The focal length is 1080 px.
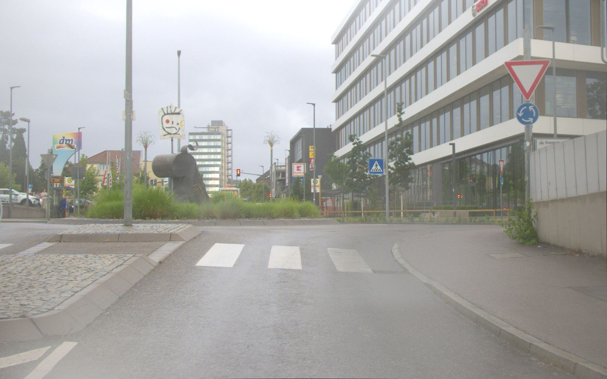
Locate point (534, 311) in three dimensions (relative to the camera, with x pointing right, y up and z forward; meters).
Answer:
(2.38, -1.27, 11.05)

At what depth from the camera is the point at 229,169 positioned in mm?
9840

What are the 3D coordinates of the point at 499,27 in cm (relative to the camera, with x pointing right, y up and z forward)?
(220, 174, 1200)

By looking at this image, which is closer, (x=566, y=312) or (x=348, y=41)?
(x=566, y=312)

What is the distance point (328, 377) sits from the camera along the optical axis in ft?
26.2

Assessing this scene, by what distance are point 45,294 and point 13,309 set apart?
1.01 feet

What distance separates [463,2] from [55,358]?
588 cm

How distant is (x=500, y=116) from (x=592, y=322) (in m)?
2.43

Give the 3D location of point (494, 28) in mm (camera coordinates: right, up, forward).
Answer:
(2110, 1713, 11856)

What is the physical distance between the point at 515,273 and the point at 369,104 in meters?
38.3

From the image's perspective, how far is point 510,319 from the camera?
34.3 feet

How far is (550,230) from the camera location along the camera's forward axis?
18.7m

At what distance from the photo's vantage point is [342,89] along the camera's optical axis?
173ft

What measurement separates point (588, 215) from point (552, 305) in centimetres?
528

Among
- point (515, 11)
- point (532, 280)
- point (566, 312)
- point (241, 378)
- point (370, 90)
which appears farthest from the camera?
point (370, 90)

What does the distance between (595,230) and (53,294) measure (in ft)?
30.5

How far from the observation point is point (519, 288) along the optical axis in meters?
13.1

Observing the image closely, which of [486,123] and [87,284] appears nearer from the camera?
[87,284]

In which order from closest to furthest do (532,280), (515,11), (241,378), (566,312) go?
1. (241,378)
2. (566,312)
3. (515,11)
4. (532,280)

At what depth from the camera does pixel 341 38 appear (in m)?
52.5

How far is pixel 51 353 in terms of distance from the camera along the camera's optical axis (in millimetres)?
9502

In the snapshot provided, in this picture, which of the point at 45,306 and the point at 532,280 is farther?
the point at 532,280

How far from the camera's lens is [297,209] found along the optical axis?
1357 inches
